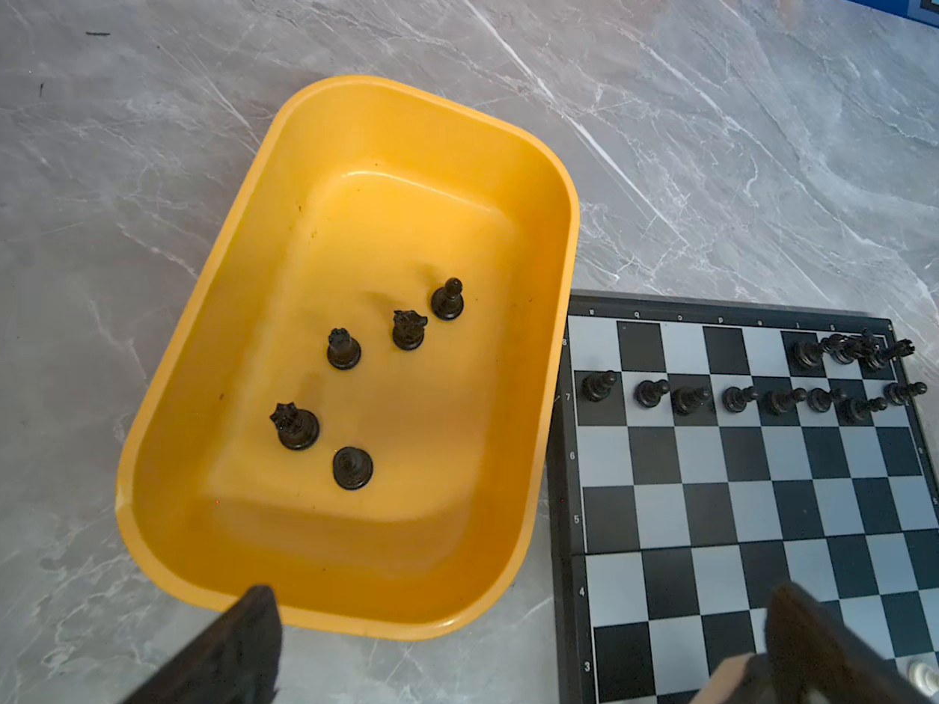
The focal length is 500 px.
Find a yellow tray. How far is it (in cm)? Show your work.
Position in the image: (369, 612)
Endpoints: (299, 627), (409, 88)
Size in the image = √((409 - 299)² + (627 - 88)²) = 550 px
Physical size ≈ 24.6 cm
Distance from the camera = focal length × physical size / size in the image = 500 × 24.6 / 550 = 22.4 cm
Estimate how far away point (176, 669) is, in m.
0.073
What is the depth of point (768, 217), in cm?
41.5
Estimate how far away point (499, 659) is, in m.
0.258
